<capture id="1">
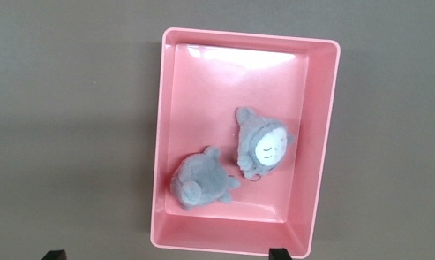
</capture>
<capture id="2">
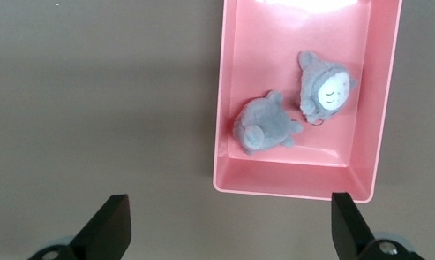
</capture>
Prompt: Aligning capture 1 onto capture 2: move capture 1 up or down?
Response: up

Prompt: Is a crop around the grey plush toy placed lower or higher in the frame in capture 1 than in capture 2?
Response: lower

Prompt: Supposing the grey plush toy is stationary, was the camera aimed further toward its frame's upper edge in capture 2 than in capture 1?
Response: no

